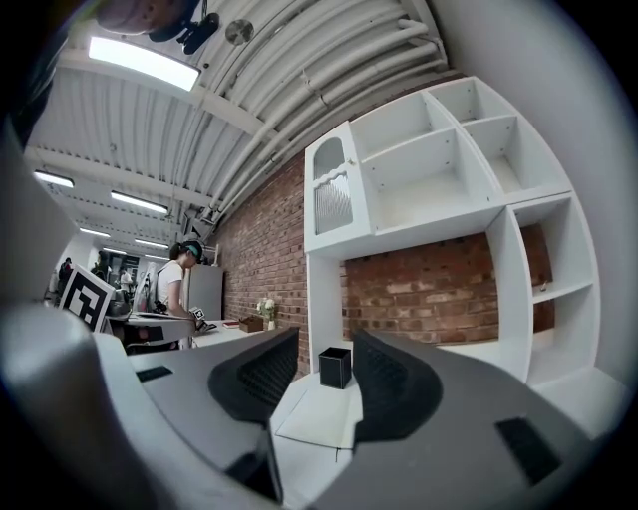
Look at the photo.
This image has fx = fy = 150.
The range from the camera to the spot at (308, 364) is 34.7 in.
Comparing the spot at (256, 131) and the spot at (443, 229), the more distant object is the spot at (256, 131).
In the depth comparison of the spot at (264, 260) and the spot at (225, 230), the closer one is the spot at (264, 260).
The spot at (359, 231) lies at roughly 18.6 in from the camera.
The direct distance between the spot at (359, 231) and the spot at (311, 389) works out to 21.5 in.
